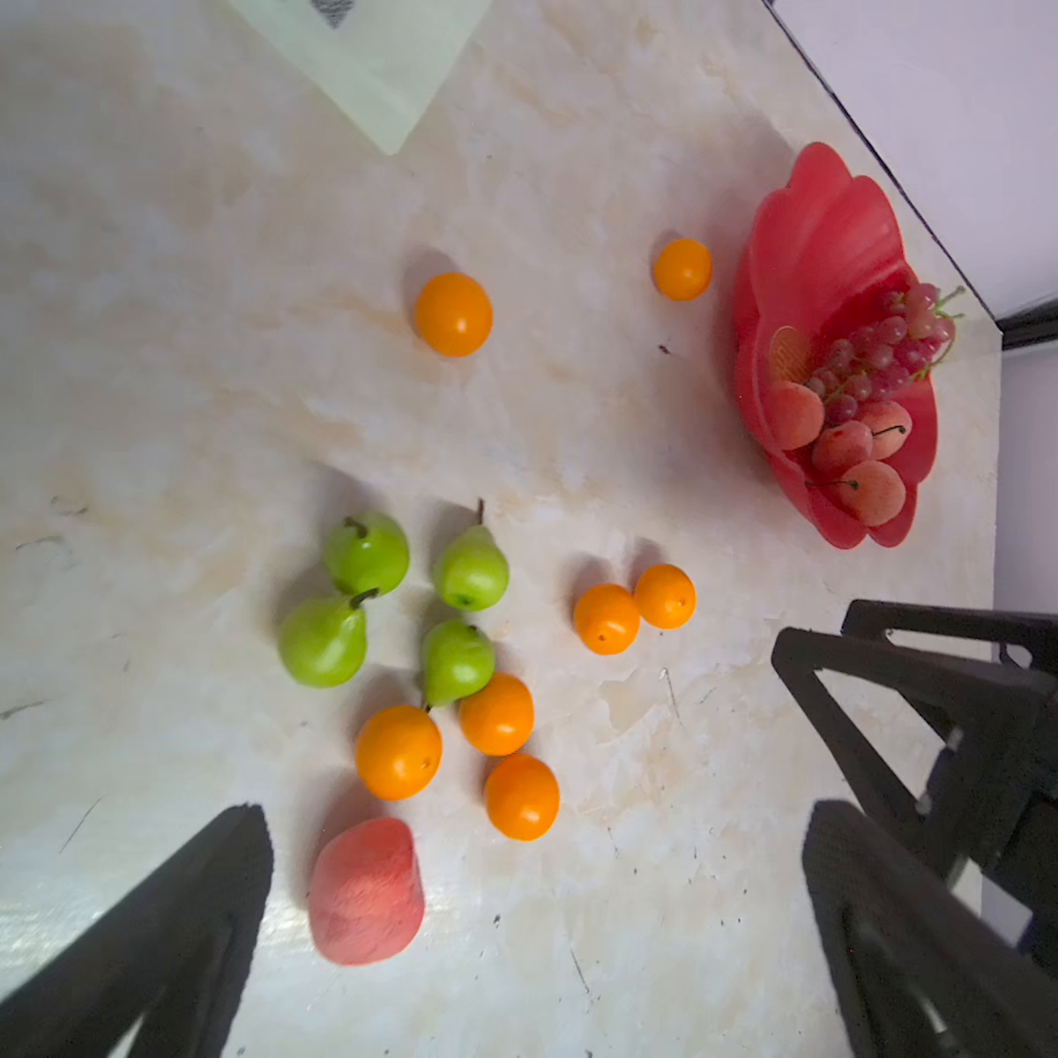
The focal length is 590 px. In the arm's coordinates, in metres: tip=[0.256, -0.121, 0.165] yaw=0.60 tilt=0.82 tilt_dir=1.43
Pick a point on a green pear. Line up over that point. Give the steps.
Green pear: at (321, 637)
Going straight down, the gripper lands at: (280, 690)
Error right in the picture: about 0.006 m
Error up in the picture: about 0.020 m
Picture right, in the arm's axes = (cos(yaw), sin(yaw)) = (cos(0.60), sin(0.60)) = (0.825, 0.565)
Picture up, in the arm's axes = (-sin(yaw), cos(yaw)) = (-0.565, 0.825)
Move = error right * picture right + error up * picture up = 0.006 * (0.825, 0.565) + 0.020 * (-0.565, 0.825) = (-0.006, 0.020) m
Goal = tip + move = (0.256, -0.121) + (-0.006, 0.020) = (0.250, -0.101) m
Distance to move = sqrt((-0.006)^2 + 0.020^2) = 0.021 m
Lined up before the move (within 0.02 m)? 0.021 >= 0.02, so no
